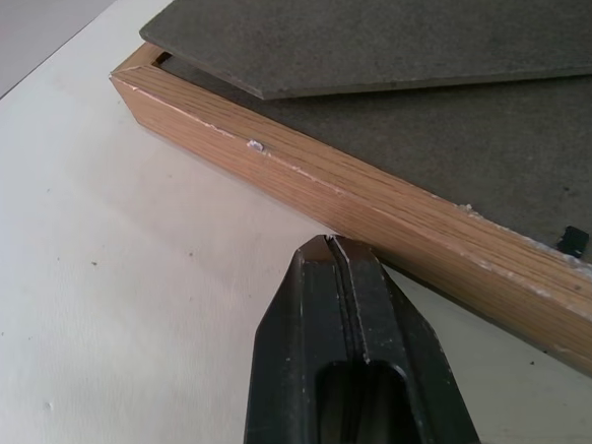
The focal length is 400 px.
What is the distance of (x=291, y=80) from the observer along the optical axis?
0.09 metres

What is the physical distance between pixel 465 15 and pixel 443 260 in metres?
0.06

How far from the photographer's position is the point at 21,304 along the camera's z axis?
0.331 feet

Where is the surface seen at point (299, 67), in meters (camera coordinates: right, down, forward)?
(0.001, -0.035, 0.091)

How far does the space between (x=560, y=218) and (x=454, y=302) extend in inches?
1.10

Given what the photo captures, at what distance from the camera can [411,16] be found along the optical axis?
0.299 ft

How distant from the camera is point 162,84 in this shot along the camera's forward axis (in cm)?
10.3

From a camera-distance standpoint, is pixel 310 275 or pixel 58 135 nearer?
pixel 310 275

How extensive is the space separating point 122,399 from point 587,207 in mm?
103

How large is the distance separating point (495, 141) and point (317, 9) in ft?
0.17

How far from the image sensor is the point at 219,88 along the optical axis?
0.340 feet

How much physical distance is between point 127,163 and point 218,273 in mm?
48

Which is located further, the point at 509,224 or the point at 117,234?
the point at 117,234

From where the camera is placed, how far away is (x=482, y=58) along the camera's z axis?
0.284ft

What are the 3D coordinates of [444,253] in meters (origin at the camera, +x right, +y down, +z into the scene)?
(0.028, 0.006, 0.076)

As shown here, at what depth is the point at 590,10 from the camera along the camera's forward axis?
0.296ft

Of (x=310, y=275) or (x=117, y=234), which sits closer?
(x=310, y=275)

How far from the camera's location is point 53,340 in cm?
9.5

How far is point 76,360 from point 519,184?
0.343 feet

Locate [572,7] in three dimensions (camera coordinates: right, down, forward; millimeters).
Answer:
(63, -49, 91)

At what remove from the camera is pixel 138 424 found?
0.274ft
